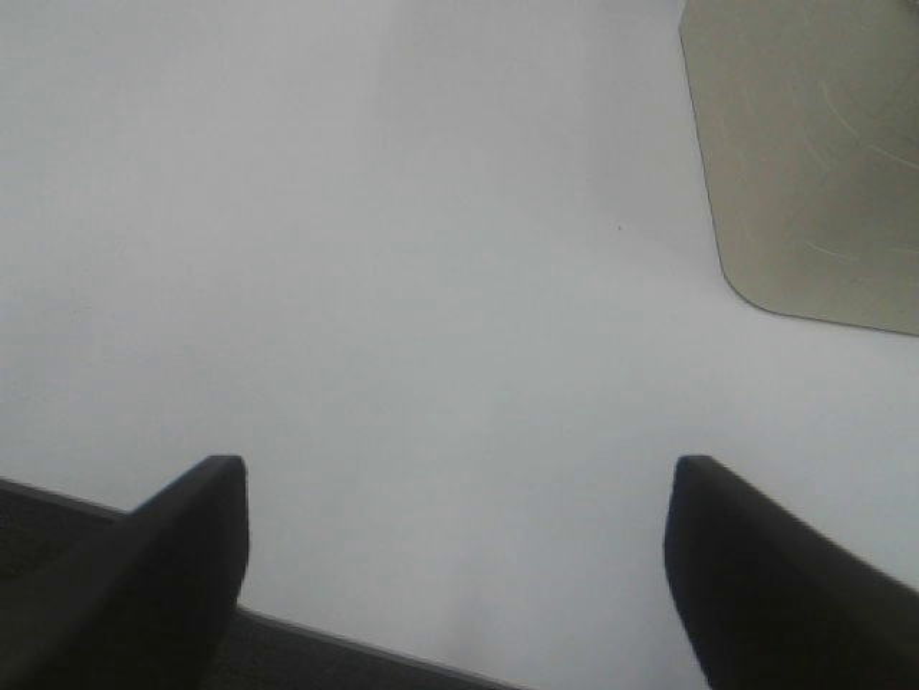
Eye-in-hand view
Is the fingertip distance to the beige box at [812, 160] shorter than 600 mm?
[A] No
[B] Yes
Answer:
B
